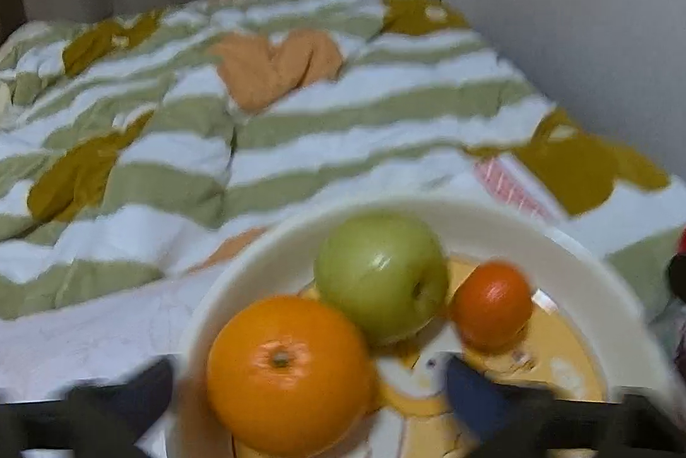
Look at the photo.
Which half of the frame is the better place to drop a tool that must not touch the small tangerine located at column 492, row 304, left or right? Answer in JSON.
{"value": "left"}
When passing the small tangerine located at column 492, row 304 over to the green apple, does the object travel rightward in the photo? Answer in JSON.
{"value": "no"}
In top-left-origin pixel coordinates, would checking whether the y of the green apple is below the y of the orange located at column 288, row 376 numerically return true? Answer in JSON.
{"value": "yes"}
